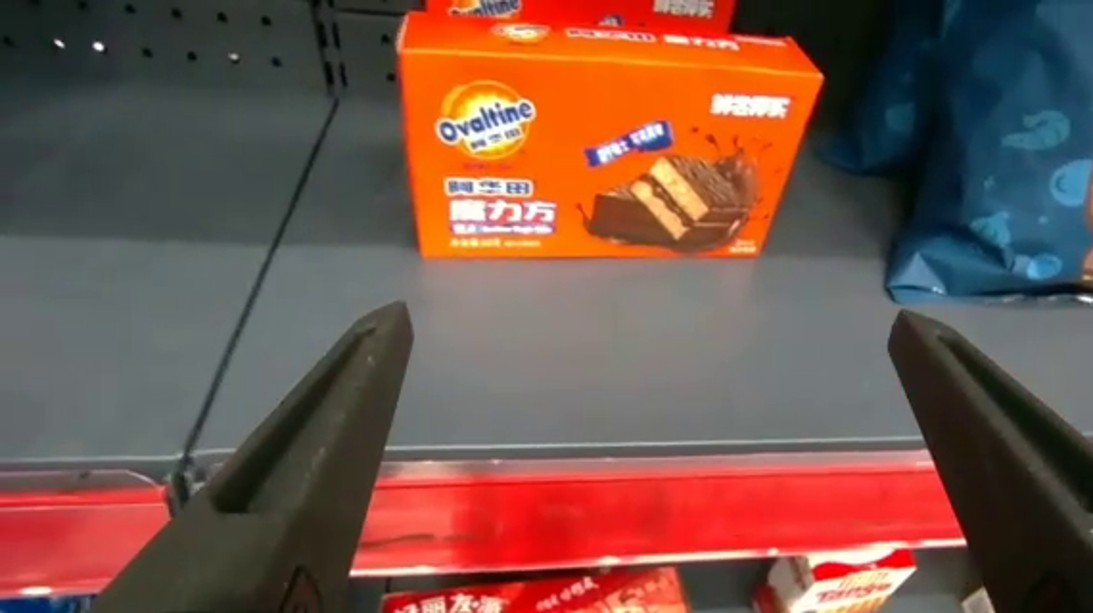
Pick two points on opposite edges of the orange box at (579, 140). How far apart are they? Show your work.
True size ≈ 17.6 cm
Endpoints: (407, 134), (796, 149)
Size in pixels = √((796 − 407)² + (149 − 134)²) = 389 px
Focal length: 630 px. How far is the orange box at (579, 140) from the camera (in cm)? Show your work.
Distance from the camera = focal length × true size ÷ size in pixels = 630 × 17.6 ÷ 389 = 28.5 cm
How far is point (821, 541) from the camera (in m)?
0.264
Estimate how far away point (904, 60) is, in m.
0.379
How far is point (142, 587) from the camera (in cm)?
6.4
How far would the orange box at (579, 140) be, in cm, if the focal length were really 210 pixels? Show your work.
Distance from the camera = focal length × true size ÷ size in pixels = 210 × 17.6 ÷ 389 = 9.5 cm
